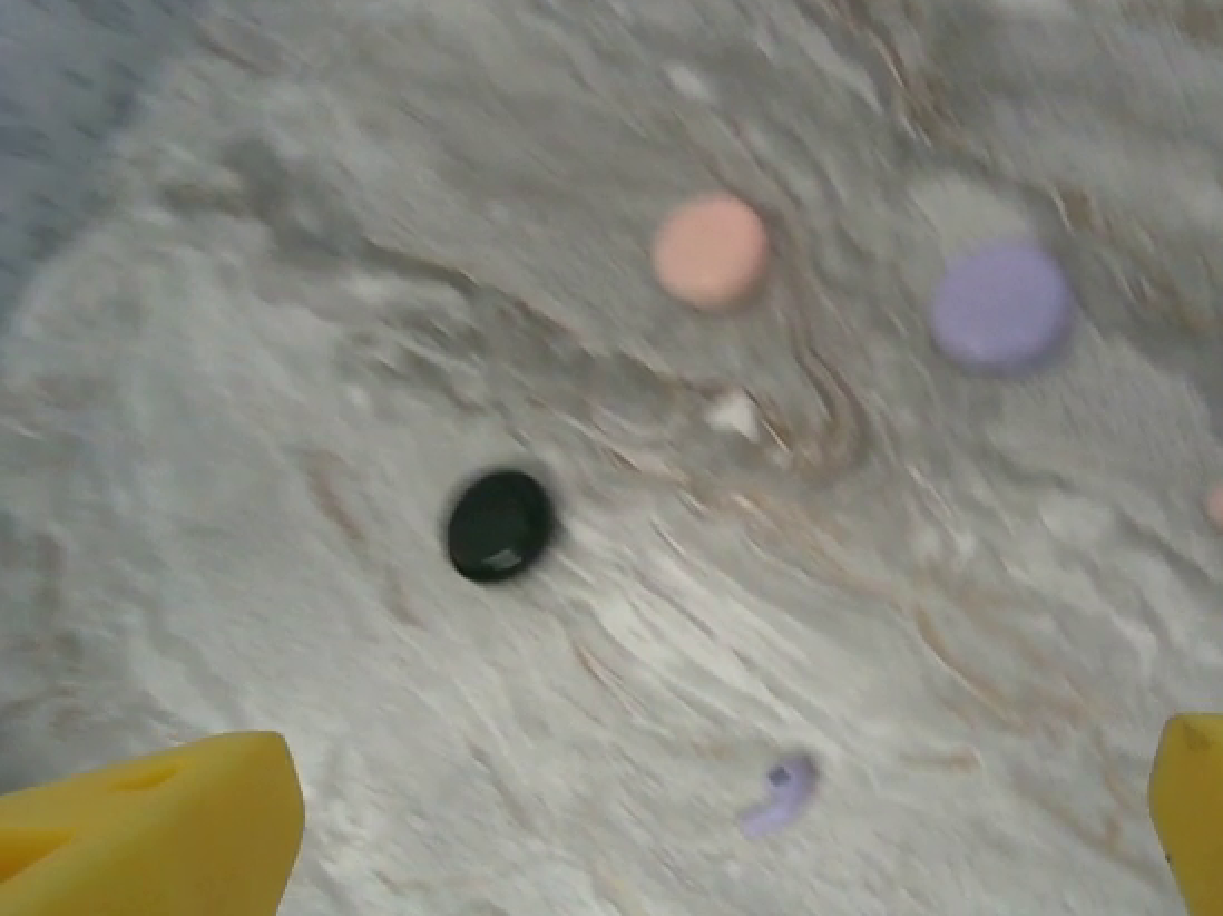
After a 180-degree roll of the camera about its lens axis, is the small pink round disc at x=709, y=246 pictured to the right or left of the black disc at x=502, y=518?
Left.
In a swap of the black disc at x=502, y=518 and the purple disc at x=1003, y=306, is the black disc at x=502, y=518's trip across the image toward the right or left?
Right.
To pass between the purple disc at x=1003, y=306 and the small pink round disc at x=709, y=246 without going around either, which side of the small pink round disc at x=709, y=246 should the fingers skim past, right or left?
Right.
